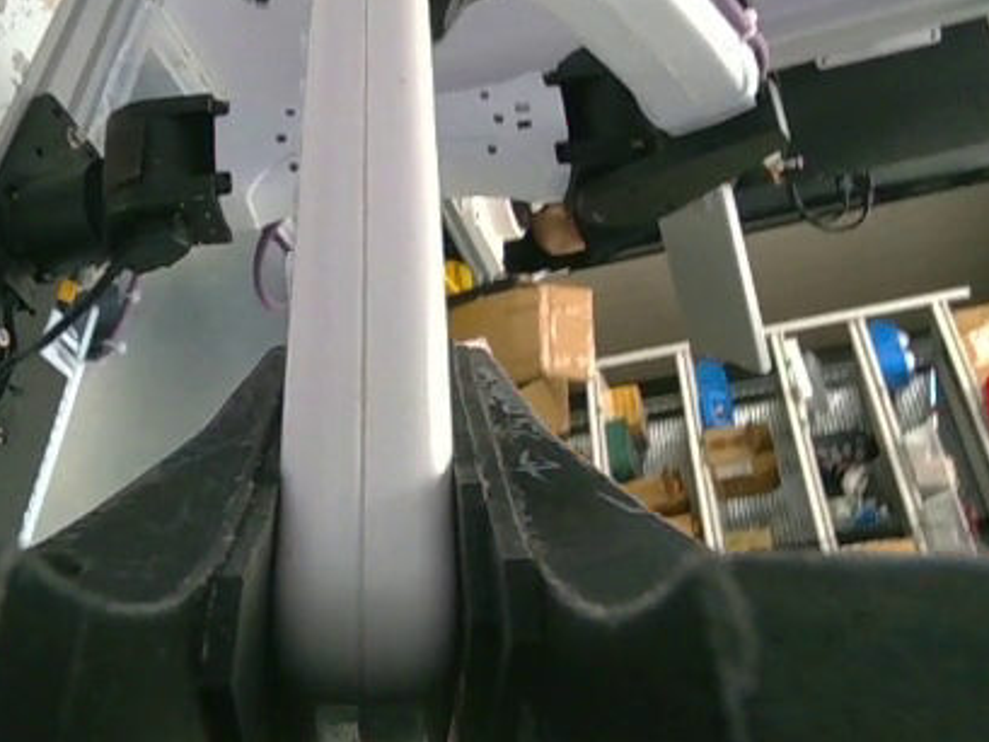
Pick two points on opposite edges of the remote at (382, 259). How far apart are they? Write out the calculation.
True size ≈ 1.6 cm
Opposite edges: (293, 259), (441, 259)
Apparent size = 441 − 293 = 148 px
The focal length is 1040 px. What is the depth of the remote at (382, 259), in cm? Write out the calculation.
Depth = focal length × true size ÷ apparent size = 1040 × 1.6 ÷ 148 = 11.2 cm
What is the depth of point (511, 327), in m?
3.659
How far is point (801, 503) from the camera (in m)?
4.055
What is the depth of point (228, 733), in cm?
7.2
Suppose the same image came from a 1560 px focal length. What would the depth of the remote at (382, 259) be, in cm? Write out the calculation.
Depth = focal length × true size ÷ apparent size = 1560 × 1.6 ÷ 148 = 16.9 cm
